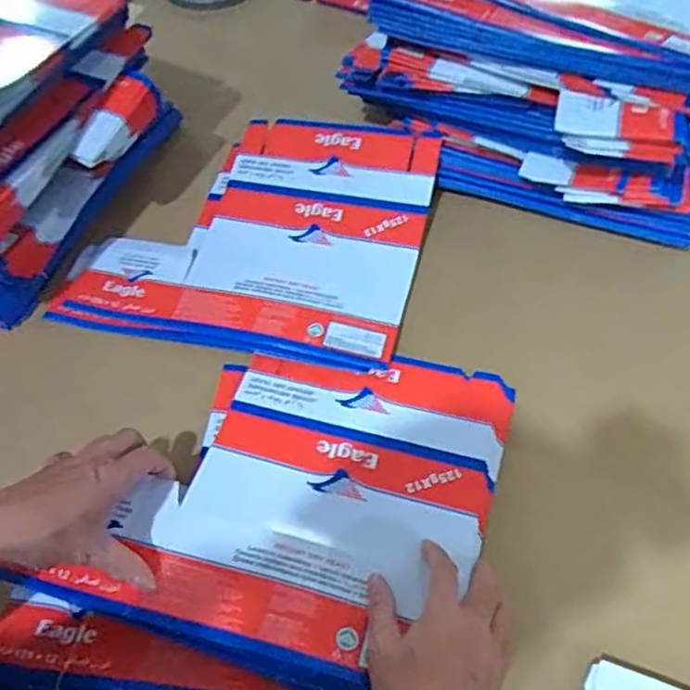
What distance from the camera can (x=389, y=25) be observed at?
64.5cm

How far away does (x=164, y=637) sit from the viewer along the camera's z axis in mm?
459

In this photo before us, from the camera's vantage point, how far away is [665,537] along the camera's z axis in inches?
20.64

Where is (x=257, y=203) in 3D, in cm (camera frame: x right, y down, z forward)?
(-10.3, -16.6, 74.2)

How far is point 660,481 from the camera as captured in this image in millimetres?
547

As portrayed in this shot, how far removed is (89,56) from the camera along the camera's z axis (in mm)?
670

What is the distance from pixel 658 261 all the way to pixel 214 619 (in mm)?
539

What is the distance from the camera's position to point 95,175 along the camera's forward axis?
2.397ft

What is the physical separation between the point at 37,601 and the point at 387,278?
42.5cm

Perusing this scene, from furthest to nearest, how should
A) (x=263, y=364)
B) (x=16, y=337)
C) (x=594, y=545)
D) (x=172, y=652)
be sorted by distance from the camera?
(x=16, y=337) → (x=263, y=364) → (x=594, y=545) → (x=172, y=652)

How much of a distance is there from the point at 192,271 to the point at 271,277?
0.089 meters

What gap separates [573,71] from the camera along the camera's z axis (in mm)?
600

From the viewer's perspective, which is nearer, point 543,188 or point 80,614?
point 80,614

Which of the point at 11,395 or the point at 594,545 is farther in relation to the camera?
the point at 11,395

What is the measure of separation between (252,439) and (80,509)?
17.4cm

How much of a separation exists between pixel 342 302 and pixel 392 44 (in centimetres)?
27.9

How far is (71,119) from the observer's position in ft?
2.100

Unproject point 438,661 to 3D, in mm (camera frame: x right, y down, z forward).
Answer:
(58, 198, 395)

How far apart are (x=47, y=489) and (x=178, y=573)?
117 millimetres

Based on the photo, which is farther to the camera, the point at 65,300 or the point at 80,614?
the point at 65,300

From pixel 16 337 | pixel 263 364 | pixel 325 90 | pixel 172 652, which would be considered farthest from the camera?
pixel 325 90

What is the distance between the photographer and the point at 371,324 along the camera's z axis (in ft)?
2.073

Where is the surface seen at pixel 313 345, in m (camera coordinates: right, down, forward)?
(-0.031, 0.000, 0.625)
